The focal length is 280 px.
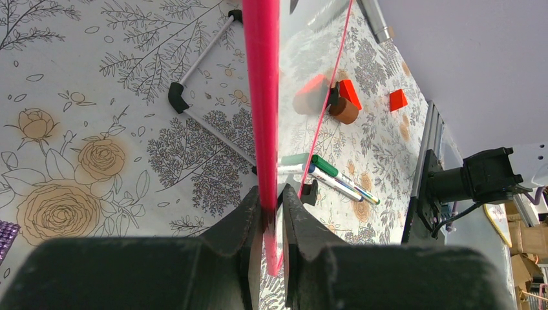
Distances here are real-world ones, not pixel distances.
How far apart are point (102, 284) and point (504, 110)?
91.1 cm

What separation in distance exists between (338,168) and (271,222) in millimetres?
256

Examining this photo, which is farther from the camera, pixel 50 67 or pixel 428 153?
pixel 428 153

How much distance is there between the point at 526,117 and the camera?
689 millimetres

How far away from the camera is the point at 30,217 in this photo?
0.151 meters

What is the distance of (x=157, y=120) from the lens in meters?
0.216

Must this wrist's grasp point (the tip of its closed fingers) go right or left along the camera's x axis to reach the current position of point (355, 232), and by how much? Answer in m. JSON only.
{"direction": "right", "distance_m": 0.103}

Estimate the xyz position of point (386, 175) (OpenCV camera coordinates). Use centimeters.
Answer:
(18.3, 2.8, 45.5)

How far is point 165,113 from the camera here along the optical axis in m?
0.222

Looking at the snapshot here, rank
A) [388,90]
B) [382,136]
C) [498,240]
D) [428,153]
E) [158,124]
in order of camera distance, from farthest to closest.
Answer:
[498,240] > [428,153] > [388,90] > [382,136] > [158,124]

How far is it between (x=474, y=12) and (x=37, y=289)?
2.666 ft

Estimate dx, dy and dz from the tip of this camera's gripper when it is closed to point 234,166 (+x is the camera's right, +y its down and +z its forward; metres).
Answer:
(-0.035, -0.011, 0.104)

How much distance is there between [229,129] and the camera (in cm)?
26.2

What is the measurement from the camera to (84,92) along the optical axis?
186mm

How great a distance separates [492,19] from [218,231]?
2.566 ft

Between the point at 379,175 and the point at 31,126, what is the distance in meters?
0.413

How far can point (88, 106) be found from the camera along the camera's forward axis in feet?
0.609

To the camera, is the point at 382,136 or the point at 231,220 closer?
the point at 231,220

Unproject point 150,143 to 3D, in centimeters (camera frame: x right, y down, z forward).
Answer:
(-9.4, -1.1, 20.7)

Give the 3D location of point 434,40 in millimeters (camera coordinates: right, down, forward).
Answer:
(389, -288, 671)

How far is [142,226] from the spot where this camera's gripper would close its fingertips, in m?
0.100

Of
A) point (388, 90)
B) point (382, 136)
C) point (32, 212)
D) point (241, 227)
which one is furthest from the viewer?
point (388, 90)

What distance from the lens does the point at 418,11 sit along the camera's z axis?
650 mm

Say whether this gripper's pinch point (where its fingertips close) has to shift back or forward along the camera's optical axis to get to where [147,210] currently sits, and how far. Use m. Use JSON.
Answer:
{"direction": "forward", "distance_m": 0.043}

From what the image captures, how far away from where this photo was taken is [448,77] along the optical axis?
0.711 metres

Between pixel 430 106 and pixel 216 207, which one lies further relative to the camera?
pixel 430 106

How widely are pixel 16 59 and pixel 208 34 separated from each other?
156 mm
